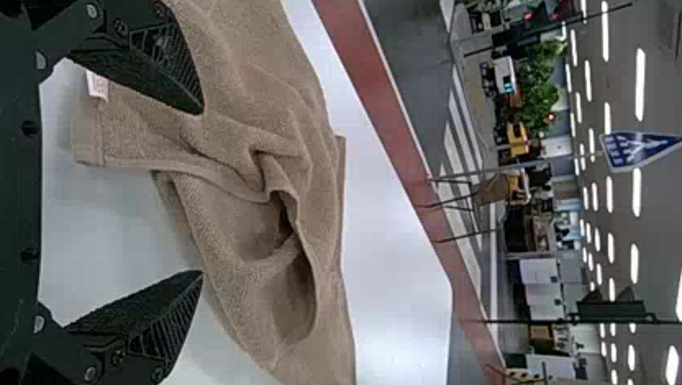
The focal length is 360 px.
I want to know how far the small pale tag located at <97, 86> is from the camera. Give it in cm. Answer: about 22.2 cm
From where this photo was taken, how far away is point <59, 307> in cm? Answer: about 18.9 cm
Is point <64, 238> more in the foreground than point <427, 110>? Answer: yes
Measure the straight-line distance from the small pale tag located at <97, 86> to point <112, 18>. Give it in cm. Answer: about 12.6 cm
